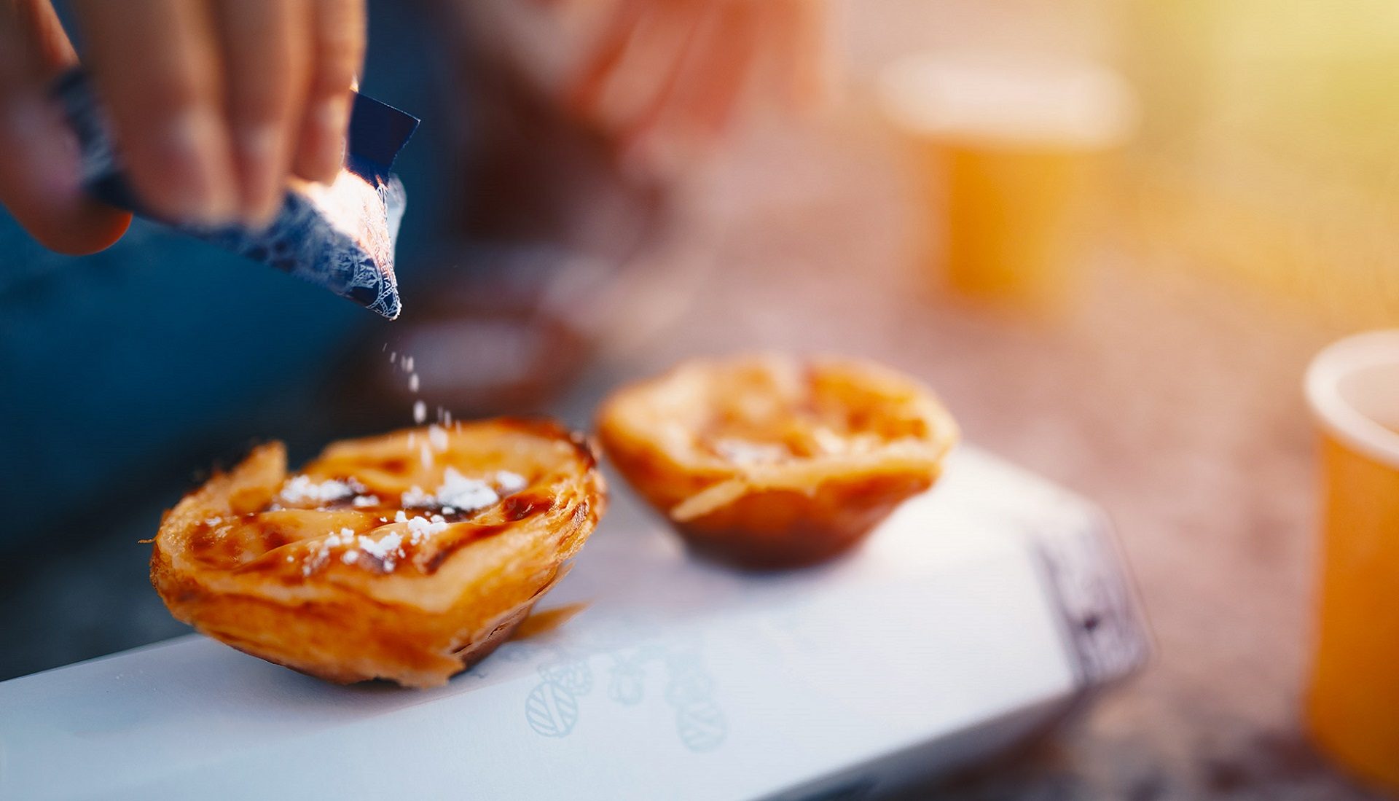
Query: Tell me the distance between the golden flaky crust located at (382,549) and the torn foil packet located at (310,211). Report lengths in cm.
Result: roughly 6.1 cm
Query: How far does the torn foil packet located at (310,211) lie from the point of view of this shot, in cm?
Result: roughly 21.3 cm
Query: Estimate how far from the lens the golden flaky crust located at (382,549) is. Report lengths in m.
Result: roughly 0.238 m
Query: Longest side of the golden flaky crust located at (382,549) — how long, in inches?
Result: roughly 3.1 in
